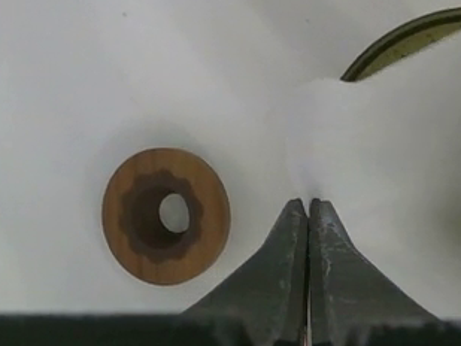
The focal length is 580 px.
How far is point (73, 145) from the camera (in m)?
0.469
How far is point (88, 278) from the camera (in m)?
0.465
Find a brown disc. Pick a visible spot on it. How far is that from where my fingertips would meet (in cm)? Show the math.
Where the fingertips would meet: at (309, 209), depth ≈ 14.9 cm
Brown disc: at (160, 255), depth ≈ 42.1 cm
Forward = object depth − fingertip depth = 42.1 − 14.9 = 27.2 cm
Right of the fingertips ≈ -11.1 cm
Down from the fingertips ≈ 6.6 cm
Total distance = √(forward² + right² + down²) = √(27.2² + (-11.1)² + 6.6²) = 30.1 cm
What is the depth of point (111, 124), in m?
0.460
